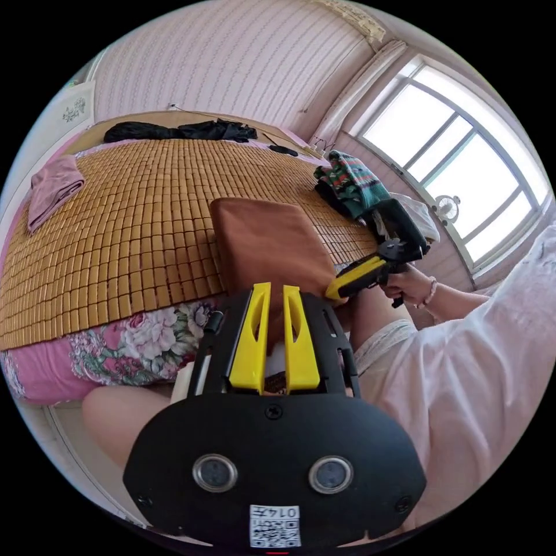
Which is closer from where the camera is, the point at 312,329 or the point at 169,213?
the point at 312,329

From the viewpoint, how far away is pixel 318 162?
1.15m

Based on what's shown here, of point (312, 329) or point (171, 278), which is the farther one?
point (171, 278)

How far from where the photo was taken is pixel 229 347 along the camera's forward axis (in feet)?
0.24

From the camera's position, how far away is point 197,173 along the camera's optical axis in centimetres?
45.6

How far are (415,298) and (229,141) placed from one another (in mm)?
1052

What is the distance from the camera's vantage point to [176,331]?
0.24 meters

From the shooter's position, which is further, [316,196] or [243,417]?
[316,196]

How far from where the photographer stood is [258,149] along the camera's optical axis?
780 millimetres

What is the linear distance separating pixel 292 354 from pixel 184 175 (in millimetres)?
604

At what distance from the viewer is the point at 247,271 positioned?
26.8 centimetres

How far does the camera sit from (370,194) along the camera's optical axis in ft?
2.13

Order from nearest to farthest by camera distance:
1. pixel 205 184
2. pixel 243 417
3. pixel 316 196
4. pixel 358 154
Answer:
pixel 243 417
pixel 205 184
pixel 316 196
pixel 358 154

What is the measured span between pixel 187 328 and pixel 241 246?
0.571 ft

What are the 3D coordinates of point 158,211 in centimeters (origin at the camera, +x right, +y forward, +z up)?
(-29.5, 32.0, 16.6)

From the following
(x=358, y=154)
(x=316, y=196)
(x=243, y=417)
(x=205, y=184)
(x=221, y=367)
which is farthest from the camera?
(x=358, y=154)

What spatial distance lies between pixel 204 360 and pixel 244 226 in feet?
0.94

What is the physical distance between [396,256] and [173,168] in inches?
26.85

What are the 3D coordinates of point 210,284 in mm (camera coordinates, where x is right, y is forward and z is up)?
(-129, 300, -11)

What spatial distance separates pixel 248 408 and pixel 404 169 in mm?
2262

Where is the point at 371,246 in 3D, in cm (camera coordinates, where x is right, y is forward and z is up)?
(44.8, 70.4, 15.5)

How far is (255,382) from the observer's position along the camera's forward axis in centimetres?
5.9

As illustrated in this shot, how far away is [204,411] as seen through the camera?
0.04m
